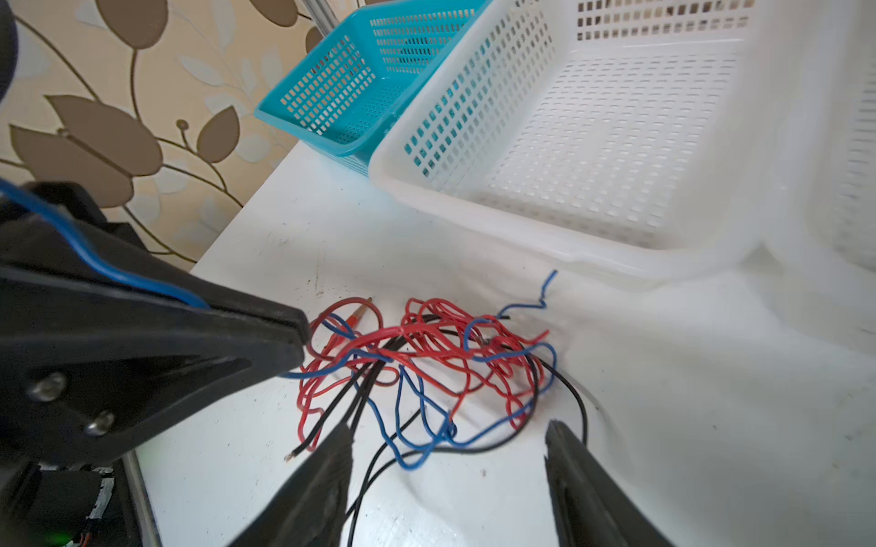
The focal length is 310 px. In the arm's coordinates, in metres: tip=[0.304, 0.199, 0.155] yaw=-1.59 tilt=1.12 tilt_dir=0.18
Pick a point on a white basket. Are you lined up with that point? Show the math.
White basket: pixel (585, 137)
Going straight down, the gripper lands at: (527, 470)
Gap right in the image ≈ 0.103 m
Gap up in the image ≈ 0.270 m
Image right, in the arm's axes = (cos(yaw), sin(yaw)) = (cos(-1.59), sin(-1.59)) = (-0.019, -1.000)
Image up, in the arm's axes = (-sin(yaw), cos(yaw)) = (1.000, -0.019)
Move = gap right * image right + gap up * image up = 0.103 * (-0.019, -1.000) + 0.270 * (1.000, -0.019) = (0.268, -0.108) m
Goal = tip + move = (0.304, 0.199) + (0.268, -0.108) = (0.572, 0.091) m
Length of the move = sqrt(0.268^2 + (-0.108)^2) = 0.289 m
Lined up (within 0.02 m)? 0.289 >= 0.02, so no
